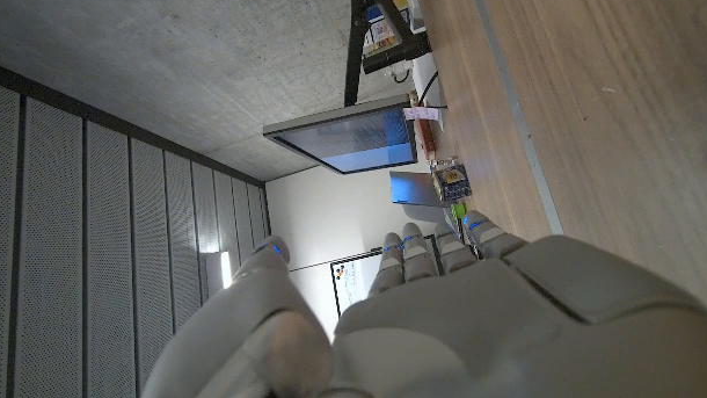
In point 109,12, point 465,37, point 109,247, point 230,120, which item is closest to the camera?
point 465,37

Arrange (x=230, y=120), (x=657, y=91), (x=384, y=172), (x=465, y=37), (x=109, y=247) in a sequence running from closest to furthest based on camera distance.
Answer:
(x=657, y=91)
(x=465, y=37)
(x=109, y=247)
(x=230, y=120)
(x=384, y=172)

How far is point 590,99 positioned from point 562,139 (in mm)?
40

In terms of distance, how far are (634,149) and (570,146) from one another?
52mm

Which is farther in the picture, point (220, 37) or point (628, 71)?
point (220, 37)

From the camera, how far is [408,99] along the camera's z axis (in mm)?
575

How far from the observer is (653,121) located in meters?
0.123

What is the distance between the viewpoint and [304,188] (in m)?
2.649

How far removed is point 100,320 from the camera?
117.1 centimetres

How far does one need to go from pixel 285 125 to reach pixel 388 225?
186.7 cm

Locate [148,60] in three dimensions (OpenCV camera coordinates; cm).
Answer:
(-91.2, -56.3, 120.8)

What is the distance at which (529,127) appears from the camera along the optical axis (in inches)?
9.37

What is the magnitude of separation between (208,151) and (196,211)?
0.440 meters

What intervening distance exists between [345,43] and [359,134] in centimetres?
81.4

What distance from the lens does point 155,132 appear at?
168.4cm

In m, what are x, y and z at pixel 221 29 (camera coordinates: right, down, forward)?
(-0.557, -0.658, 1.146)

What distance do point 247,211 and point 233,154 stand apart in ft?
1.664

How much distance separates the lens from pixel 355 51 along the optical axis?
2.708ft

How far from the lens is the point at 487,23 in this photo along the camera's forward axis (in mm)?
279

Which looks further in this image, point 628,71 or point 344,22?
point 344,22

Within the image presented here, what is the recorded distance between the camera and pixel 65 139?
4.064 ft

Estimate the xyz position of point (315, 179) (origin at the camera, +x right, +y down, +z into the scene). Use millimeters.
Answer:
(-380, -179, 2644)

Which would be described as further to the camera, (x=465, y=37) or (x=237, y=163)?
(x=237, y=163)
